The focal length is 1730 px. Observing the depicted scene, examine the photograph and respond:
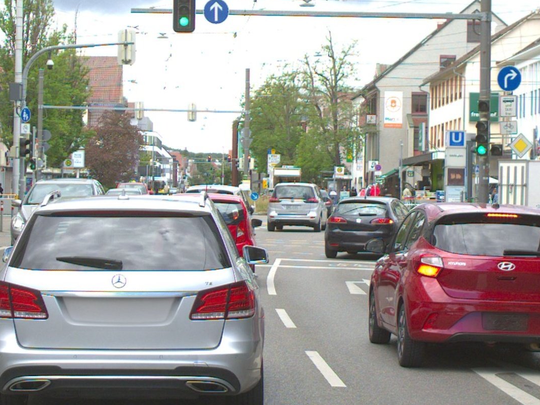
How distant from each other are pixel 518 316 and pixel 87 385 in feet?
17.8

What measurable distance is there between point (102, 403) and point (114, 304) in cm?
61

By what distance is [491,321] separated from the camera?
48.0 feet

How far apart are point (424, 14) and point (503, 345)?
25860 millimetres

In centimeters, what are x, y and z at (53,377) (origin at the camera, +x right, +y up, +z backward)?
(-126, -102, -1009)

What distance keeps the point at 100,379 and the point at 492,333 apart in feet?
17.4

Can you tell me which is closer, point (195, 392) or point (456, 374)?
point (195, 392)

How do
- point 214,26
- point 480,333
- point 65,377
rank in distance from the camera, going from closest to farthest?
point 65,377, point 480,333, point 214,26

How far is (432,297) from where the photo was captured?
14771 millimetres

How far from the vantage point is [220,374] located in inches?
400

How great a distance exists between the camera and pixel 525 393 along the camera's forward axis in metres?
13.9

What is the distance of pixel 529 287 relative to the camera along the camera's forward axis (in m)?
14.7

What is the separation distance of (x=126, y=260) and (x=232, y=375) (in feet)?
3.03

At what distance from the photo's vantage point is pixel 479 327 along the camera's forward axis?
14.6 metres

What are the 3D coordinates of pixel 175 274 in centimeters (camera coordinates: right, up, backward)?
(-56, -43, -1024)

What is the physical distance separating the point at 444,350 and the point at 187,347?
4847mm

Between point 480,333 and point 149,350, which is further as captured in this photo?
point 480,333

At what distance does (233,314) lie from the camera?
10.5m

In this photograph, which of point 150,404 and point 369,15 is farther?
point 369,15

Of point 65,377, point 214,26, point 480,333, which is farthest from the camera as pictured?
point 214,26

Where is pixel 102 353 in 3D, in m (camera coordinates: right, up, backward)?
(-0.99, -0.89, -10.20)

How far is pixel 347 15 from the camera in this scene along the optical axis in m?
39.8

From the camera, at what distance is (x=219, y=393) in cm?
1019
